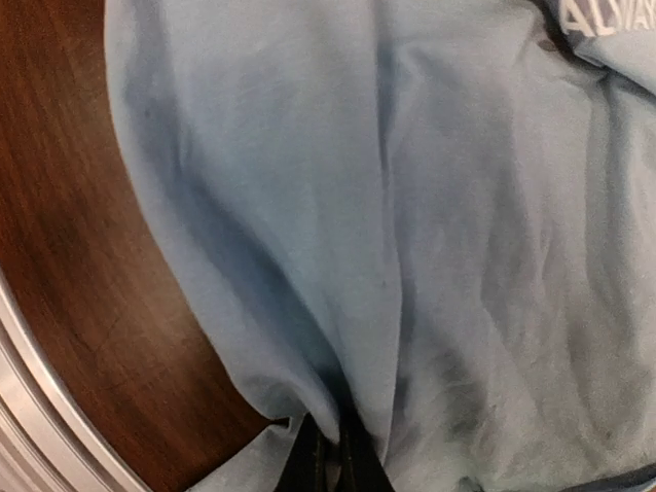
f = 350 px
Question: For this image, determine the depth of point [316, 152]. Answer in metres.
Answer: 0.081 m

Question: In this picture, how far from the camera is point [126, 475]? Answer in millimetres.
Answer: 97 mm

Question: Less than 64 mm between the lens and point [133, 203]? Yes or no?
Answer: no

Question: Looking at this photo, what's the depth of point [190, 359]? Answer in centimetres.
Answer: 9.1 cm

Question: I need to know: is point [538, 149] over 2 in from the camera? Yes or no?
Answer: yes

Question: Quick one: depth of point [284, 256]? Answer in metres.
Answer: 0.085 m

